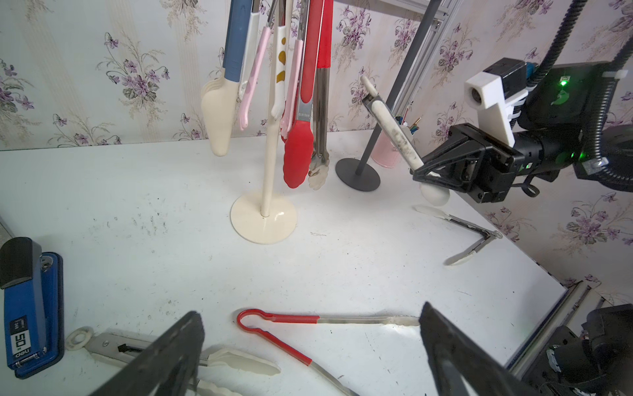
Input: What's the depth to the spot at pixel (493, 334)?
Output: 41.6 cm
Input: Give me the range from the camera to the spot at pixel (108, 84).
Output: 45.8 cm
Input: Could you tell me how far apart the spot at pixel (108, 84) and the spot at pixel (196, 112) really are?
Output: 16.9 cm
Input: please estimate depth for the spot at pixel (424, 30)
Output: 42.8 cm
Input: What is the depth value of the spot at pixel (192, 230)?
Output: 41.3 cm
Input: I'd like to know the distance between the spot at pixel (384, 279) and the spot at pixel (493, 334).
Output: 21.8 cm
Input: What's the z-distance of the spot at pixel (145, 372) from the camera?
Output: 6.4 cm
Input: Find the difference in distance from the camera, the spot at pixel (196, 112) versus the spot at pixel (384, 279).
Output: 13.4 cm
